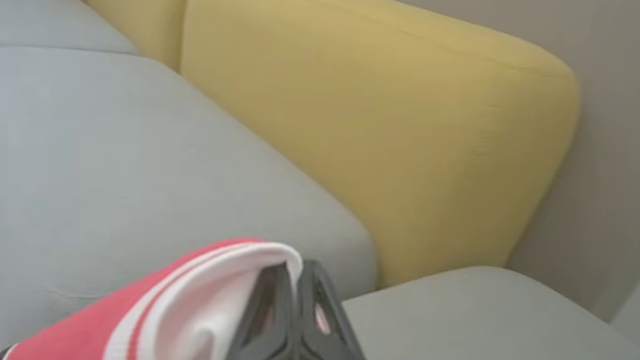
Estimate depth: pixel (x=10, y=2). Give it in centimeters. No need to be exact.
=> 181
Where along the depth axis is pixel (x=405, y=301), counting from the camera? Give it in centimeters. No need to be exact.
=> 59
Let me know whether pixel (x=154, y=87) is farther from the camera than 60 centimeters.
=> yes
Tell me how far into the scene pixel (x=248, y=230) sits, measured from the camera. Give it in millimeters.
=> 686
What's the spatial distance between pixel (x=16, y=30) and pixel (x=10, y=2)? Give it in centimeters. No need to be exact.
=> 52
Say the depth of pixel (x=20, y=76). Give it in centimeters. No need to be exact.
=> 106
